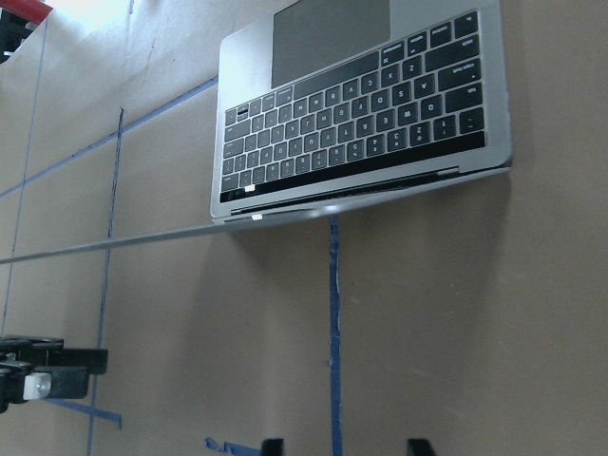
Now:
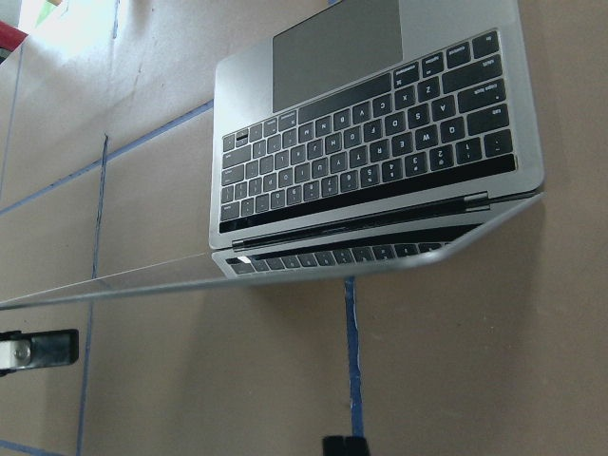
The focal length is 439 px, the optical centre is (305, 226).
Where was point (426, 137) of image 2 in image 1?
[407, 114]
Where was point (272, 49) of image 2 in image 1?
[272, 27]
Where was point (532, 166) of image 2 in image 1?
[500, 143]
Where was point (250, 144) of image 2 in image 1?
[249, 119]
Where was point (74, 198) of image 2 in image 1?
[92, 168]
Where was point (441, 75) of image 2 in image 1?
[424, 54]
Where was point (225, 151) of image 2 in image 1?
[227, 125]
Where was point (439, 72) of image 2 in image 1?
[422, 51]
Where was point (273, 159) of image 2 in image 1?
[269, 133]
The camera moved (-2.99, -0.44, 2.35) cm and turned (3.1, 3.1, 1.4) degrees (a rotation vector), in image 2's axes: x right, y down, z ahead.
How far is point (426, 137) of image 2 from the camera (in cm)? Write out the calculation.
Match in image 1: (407, 114)
Lens distortion: small
Corrected for the turn = (407, 114) rotated by (-3.1, -3.1, -1.4) degrees = (379, 138)
Parallax in x = 379 - 426 = -47 px
Pixels from centre = 379 - 305 = 74 px
Depth = (focal length * move right - pixels from centre * move ahead) / parallax = (439 * (-2.99) - 74 * 2.35) / (-47) = (-1312.61 - 173.9) / (-47) = -1486.51 / (-47) = 31.6 cm
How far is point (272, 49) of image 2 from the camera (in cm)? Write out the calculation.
Match in image 1: (272, 27)
Lens distortion: small
Corrected for the turn = (272, 27) rotated by (-3.1, -3.1, -1.4) degrees = (245, 55)
Parallax in x = 245 - 272 = -27 px
Pixels from centre = 245 - 305 = -60 px
Depth = (focal length * move right - pixels from centre * move ahead) / parallax = (439 * (-2.99) - (-60) * 2.35) / (-27) = (-1312.61 - (-141)) / (-27) = -1171.61 / (-27) = 43.4 cm
